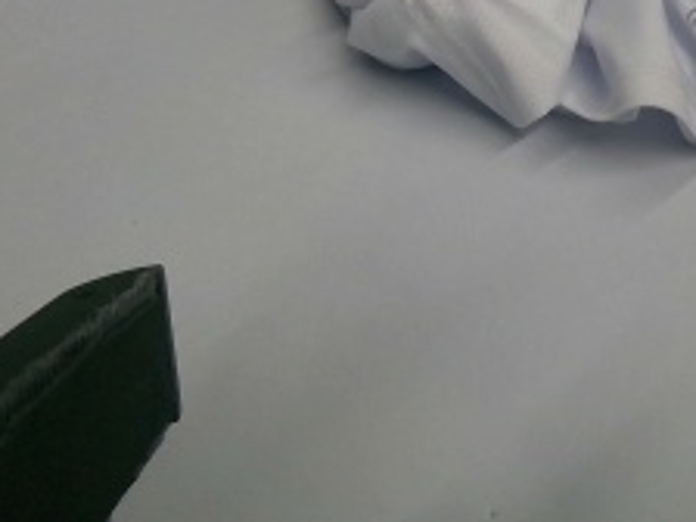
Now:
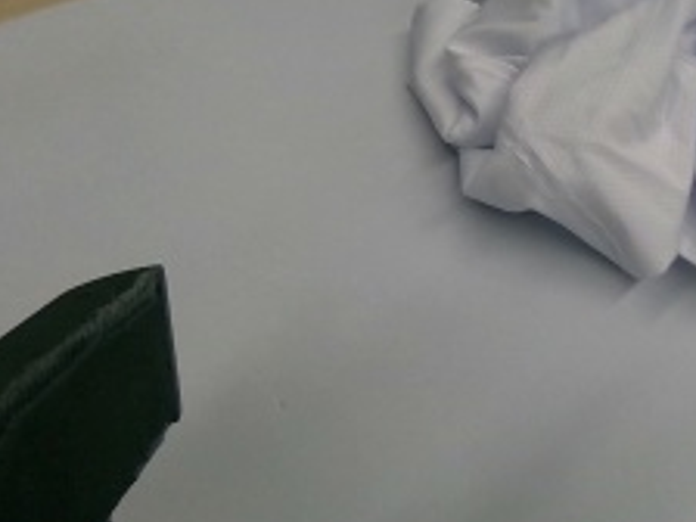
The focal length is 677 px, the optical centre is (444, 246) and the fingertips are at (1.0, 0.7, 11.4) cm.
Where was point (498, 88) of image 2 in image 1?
out of view
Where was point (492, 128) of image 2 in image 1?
out of view
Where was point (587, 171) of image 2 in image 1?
[466, 8]
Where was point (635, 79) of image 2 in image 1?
out of view
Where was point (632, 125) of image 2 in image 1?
out of view
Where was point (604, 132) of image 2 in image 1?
out of view
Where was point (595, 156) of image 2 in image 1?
out of view
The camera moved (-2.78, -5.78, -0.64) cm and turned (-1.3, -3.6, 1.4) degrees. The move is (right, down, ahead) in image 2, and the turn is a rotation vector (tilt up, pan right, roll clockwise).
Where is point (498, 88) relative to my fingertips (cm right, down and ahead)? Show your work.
Same point in image 1: out of view, so can't triangulate
Depth ~ 26.2 cm
Right of the camera = (x - centre x) * depth / focal length = (498 - 444) * 26.2 / 677 = 2.1 cm
Down from the camera = (y - centre y) * depth / focal length = (88 - 246) * 26.2 / 677 = -6.1 cm
Offset = (right, down, depth) - fingertips = (2.1, -6.1, 26.2) - (1.0, 0.7, 11.4) = (1.1, -6.8, 14.8) cm
Between the fingers? no
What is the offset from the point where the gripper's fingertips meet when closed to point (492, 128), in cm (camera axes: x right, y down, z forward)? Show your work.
Same point in image 1: out of view, so can't triangulate
Depth ~ 25.5 cm
Right of the camera = (x - centre x) * depth / focal length = (492 - 444) * 25.5 / 677 = 1.8 cm
Down from the camera = (y - centre y) * depth / focal length = (128 - 246) * 25.5 / 677 = -4.4 cm
Offset = (right, down, depth) - fingertips = (1.8, -4.4, 25.5) - (1.0, 0.7, 11.4) = (0.8, -5.1, 14.1) cm
Between the fingers? no
